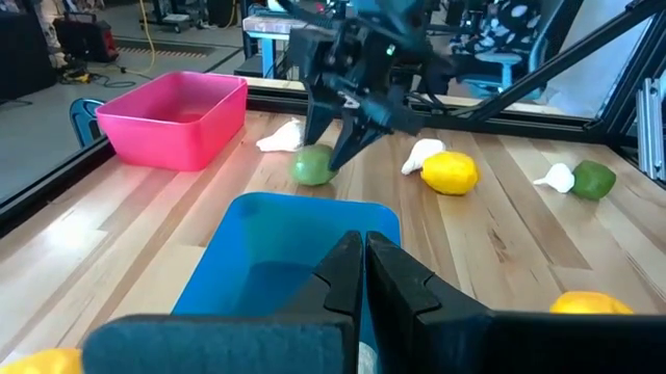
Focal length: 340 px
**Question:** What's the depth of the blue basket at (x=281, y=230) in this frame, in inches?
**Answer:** Approx. 11.0 in

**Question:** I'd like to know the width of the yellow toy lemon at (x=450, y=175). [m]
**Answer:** Approx. 0.062 m

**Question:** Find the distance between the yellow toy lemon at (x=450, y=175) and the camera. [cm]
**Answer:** Approx. 38.5 cm

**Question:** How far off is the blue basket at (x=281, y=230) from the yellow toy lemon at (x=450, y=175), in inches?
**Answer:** Approx. 8.3 in

